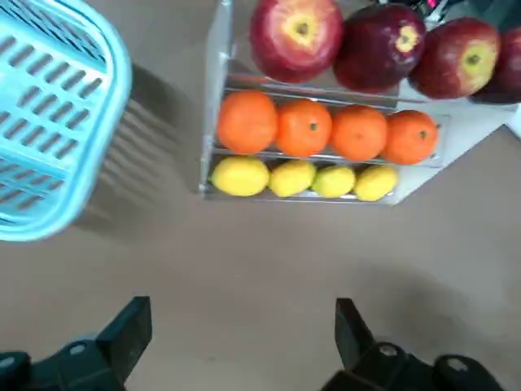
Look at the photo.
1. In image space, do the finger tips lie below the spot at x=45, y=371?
No.
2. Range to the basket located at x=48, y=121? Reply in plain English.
It's about 43.9 centimetres away.
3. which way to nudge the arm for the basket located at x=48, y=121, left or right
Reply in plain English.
Looks like left.
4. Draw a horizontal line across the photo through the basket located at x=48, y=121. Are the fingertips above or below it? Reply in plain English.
In the photo, the fingertips are below the basket located at x=48, y=121.
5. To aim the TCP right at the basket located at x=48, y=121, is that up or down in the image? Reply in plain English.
That's a move up.
